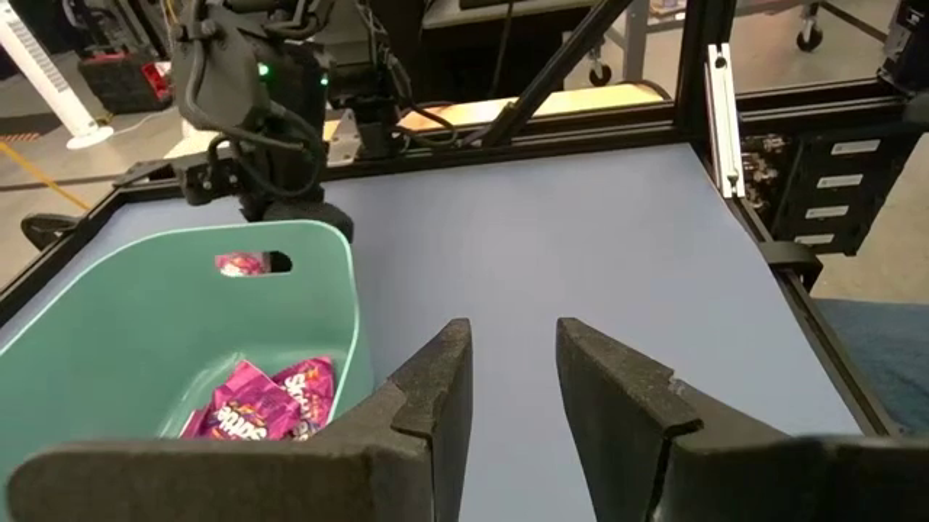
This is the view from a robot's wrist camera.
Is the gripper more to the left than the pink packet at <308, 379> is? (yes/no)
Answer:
no
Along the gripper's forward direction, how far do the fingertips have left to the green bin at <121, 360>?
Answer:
Estimated 18.3 centimetres.
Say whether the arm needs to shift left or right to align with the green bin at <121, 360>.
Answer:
It's left for the green bin at <121, 360>.
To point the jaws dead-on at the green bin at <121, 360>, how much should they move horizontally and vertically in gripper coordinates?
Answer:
Shift 25.1 centimetres left and 11.6 centimetres down.
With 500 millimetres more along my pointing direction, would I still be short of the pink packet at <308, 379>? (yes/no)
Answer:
no
